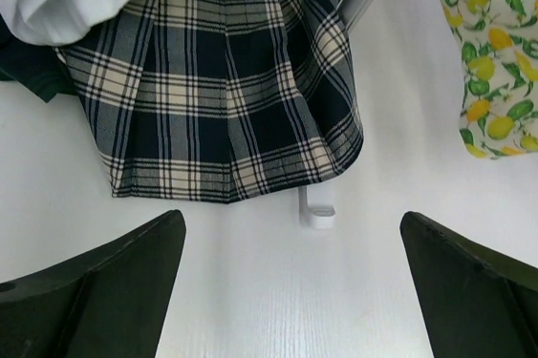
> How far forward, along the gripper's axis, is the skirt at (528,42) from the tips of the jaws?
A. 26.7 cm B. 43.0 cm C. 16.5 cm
C.
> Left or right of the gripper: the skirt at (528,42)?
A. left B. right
B.
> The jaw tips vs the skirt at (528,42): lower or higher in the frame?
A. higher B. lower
B.
